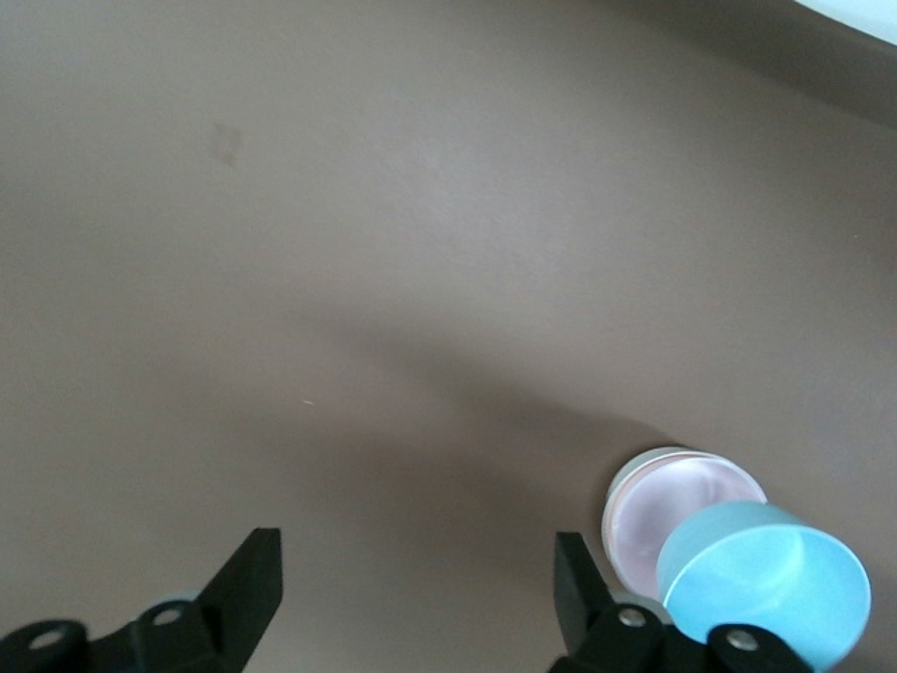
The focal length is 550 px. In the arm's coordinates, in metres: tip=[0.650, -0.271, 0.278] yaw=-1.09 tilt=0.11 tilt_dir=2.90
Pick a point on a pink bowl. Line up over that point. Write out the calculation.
Pink bowl: pixel (680, 502)
Where the gripper would land: (465, 359)
Offset right in the picture ≈ 0.167 m
Offset up in the picture ≈ -0.110 m
Picture right, in the arm's axes = (cos(yaw), sin(yaw)) = (cos(-1.09), sin(-1.09)) = (0.462, -0.887)
Picture up, in the arm's axes = (-sin(yaw), cos(yaw)) = (0.887, 0.462)
Move = offset right × picture right + offset up × picture up = 0.167 × (0.462, -0.887) + (-0.110) × (0.887, 0.462) = (-0.020, -0.199) m
Goal = tip + move = (0.650, -0.271) + (-0.020, -0.199) = (0.630, -0.470) m
Length of the move = √((-0.020)² + (-0.199)²) = 0.200 m
Lined up already (within 0.02 m)? 0.200 ≥ 0.02, so no
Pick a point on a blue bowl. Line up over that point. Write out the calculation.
Blue bowl: pixel (764, 586)
Where the gripper would land: (465, 359)
Offset right in the picture ≈ 0.188 m
Offset up in the picture ≈ -0.121 m
Picture right, in the arm's axes = (cos(yaw), sin(yaw)) = (cos(-1.09), sin(-1.09)) = (0.462, -0.887)
Picture up, in the arm's axes = (-sin(yaw), cos(yaw)) = (0.887, 0.462)
Move = offset right × picture right + offset up × picture up = 0.188 × (0.462, -0.887) + (-0.121) × (0.887, 0.462) = (-0.020, -0.223) m
Goal = tip + move = (0.650, -0.271) + (-0.020, -0.223) = (0.630, -0.494) m
Length of the move = √((-0.020)² + (-0.223)²) = 0.224 m
Lined up already (within 0.02 m)? 0.224 ≥ 0.02, so no
